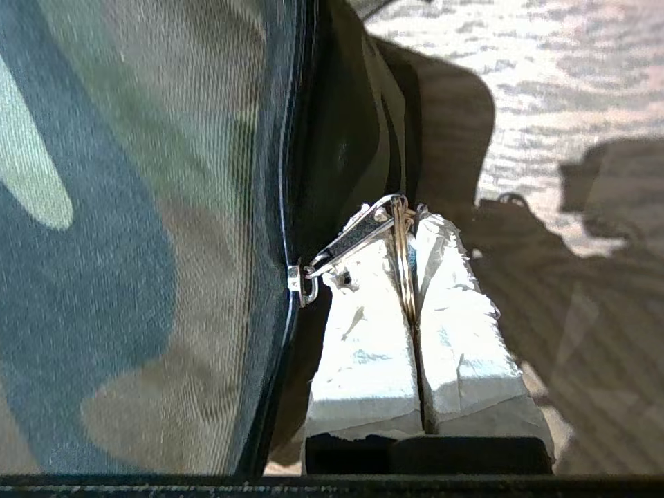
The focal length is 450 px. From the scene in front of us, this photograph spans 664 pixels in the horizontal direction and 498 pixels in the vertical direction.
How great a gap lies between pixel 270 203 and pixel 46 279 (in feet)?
0.223

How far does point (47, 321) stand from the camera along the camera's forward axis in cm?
12.6

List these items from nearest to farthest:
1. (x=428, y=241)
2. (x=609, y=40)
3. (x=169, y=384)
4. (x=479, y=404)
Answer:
(x=479, y=404) < (x=428, y=241) < (x=169, y=384) < (x=609, y=40)

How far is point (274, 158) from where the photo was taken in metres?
0.096

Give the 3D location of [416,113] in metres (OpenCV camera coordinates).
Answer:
(0.045, -0.072, 0.237)

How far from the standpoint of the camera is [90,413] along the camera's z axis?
0.130 meters

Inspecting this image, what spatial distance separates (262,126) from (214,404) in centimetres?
6.8

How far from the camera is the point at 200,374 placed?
0.114 metres

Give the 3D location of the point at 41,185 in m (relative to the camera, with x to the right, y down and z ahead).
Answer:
(-0.072, -0.016, 0.116)

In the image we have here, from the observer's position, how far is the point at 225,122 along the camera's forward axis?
0.317 feet

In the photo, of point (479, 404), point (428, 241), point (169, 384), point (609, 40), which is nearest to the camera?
point (479, 404)

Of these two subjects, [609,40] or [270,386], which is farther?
[609,40]

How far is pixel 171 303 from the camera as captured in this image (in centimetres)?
11.3

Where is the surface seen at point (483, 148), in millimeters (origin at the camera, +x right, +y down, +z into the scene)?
(80, -53, 230)

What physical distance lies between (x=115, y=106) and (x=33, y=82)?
21mm

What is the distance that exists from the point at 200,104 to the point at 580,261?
203mm

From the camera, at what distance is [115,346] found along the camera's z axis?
0.122m

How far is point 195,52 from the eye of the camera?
0.314 ft

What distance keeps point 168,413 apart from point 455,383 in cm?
8.2

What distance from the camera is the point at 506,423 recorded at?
0.068 m

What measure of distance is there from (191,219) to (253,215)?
0.052ft

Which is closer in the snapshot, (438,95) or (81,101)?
(81,101)

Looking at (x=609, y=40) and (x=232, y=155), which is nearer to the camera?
(x=232, y=155)
